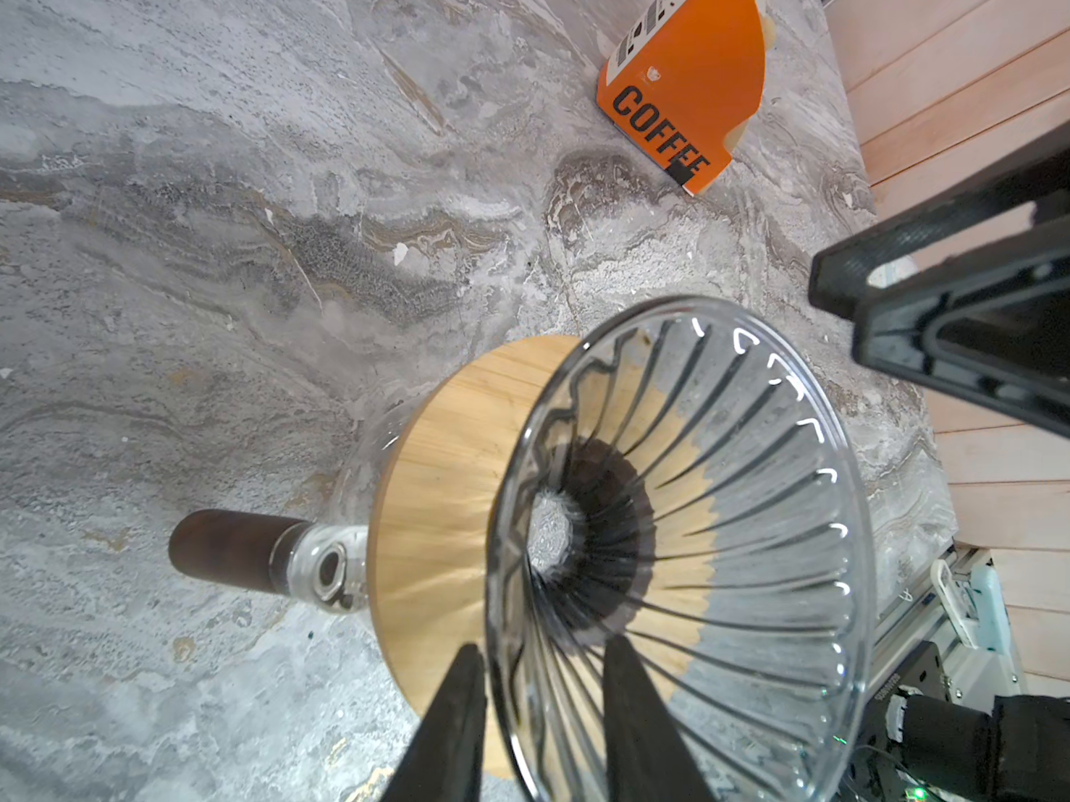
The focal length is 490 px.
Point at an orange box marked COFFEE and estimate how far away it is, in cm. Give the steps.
Location: (682, 84)
Edges: (648, 8), (763, 101)
Apparent size = √((763 − 648)² + (101 − 8)²) = 148 px
Real size ≈ 9.6 cm
Distance from the camera = focal length × real size ÷ apparent size = 490 × 9.6 ÷ 148 = 31.8 cm
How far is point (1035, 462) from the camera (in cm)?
56.4
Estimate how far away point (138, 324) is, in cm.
20.0
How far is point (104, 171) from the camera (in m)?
0.202
